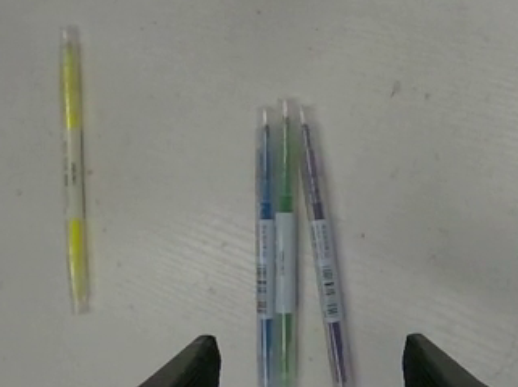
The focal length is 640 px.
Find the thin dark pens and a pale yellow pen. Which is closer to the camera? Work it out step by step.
Thin dark pens: at (326, 257), depth ≈ 29.9 cm
Pale yellow pen: at (75, 168), depth ≈ 34.2 cm
Comparison: 29.9 < 34.2
Closer to the camera: thin dark pens
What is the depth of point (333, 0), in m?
0.29
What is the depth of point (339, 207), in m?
0.30
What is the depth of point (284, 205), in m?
0.30
